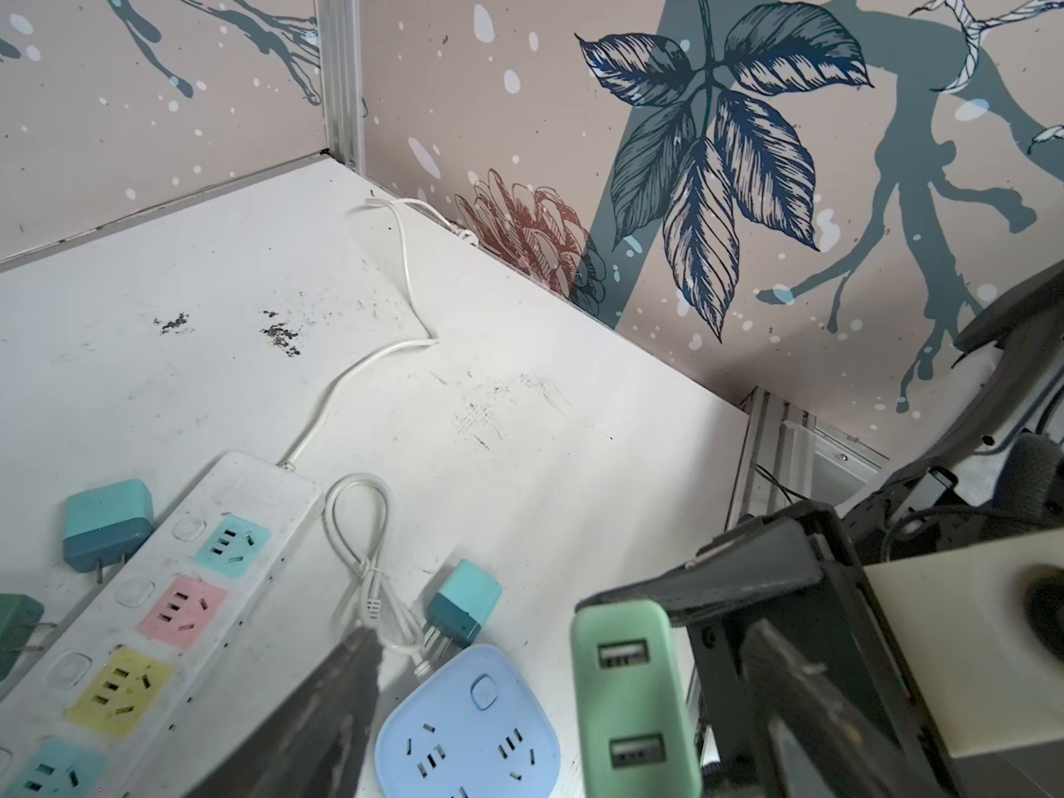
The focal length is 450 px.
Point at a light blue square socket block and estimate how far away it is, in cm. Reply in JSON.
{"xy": [237, 541], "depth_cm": 31.1}
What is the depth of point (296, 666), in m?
0.303
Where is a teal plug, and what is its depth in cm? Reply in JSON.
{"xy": [108, 513], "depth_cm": 30.2}
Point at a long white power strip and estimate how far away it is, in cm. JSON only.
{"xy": [68, 735], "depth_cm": 23.5}
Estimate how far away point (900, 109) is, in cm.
39.8
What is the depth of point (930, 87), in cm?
38.2
